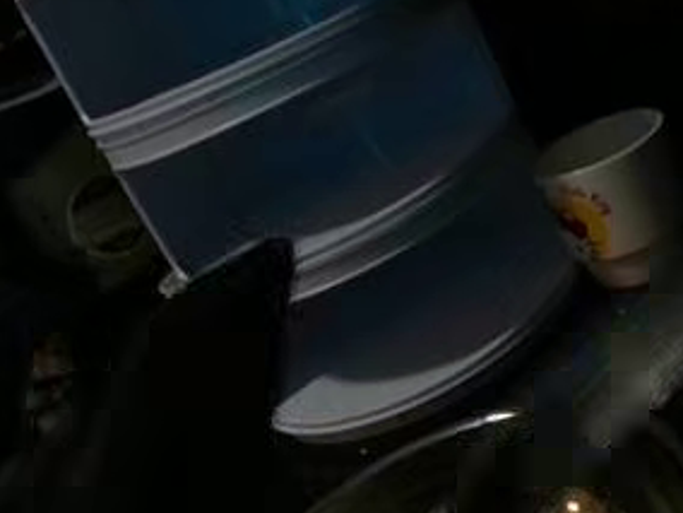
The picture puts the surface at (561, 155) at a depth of 600 mm.
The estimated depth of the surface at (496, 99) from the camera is 598 mm.
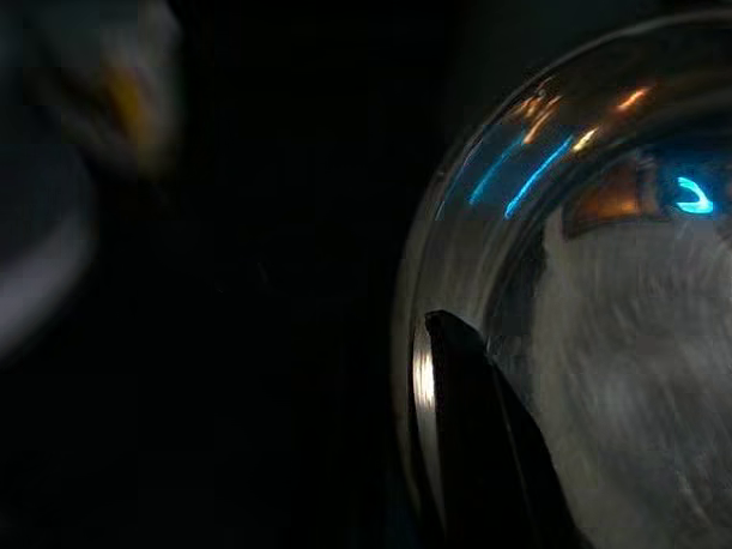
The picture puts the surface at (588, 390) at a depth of 126 mm.
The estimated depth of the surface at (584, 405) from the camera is 124 mm.
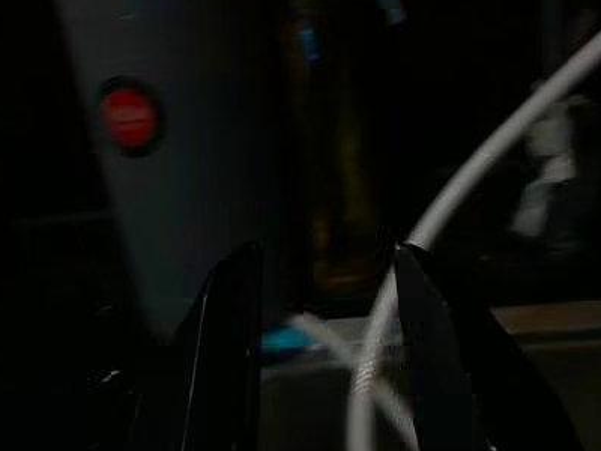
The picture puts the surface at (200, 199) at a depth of 383 mm.
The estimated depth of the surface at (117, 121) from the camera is 364 mm.
